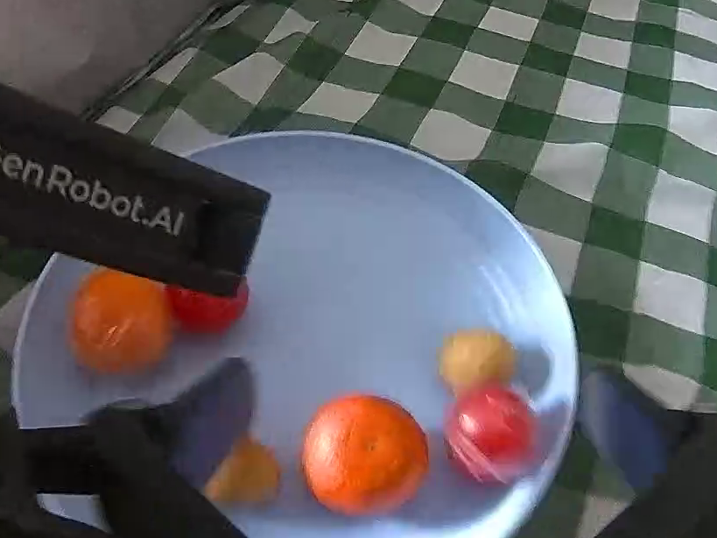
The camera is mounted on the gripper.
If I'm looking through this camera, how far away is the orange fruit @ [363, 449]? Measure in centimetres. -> 18.4 cm.
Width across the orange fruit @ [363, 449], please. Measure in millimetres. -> 38 mm.
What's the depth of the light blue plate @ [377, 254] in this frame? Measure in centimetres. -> 25.4 cm.
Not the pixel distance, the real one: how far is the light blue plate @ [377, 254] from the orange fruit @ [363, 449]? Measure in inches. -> 3.5 in.
